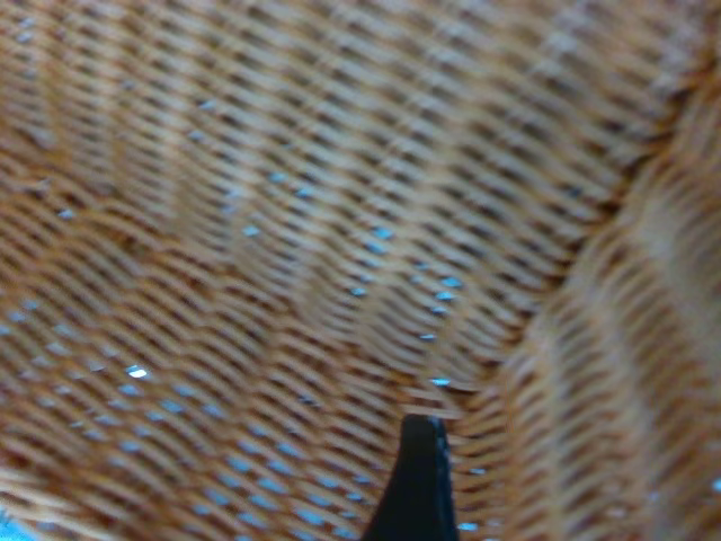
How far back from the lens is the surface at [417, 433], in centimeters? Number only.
11.5

